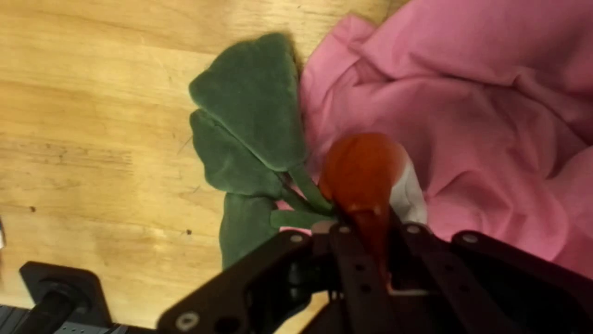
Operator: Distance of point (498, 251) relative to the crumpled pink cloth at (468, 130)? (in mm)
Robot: 107 millimeters.
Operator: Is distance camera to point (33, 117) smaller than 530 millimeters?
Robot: Yes.
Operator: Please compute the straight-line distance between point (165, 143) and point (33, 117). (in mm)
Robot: 100 millimeters.
